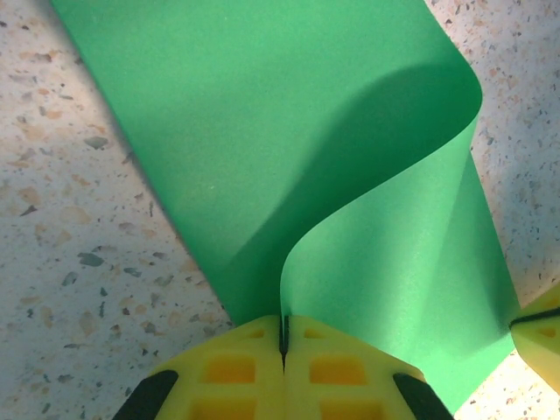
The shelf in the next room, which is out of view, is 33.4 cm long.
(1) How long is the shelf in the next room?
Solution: The shelf is 33.4 cm long.
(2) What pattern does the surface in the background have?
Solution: It is pale with scattered brown, tan and grey speckles.
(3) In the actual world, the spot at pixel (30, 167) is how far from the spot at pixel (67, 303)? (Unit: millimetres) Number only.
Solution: 31
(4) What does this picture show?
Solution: Yellow gripper fingers are pinching a green sheet that curls up from a pale speckled surface.
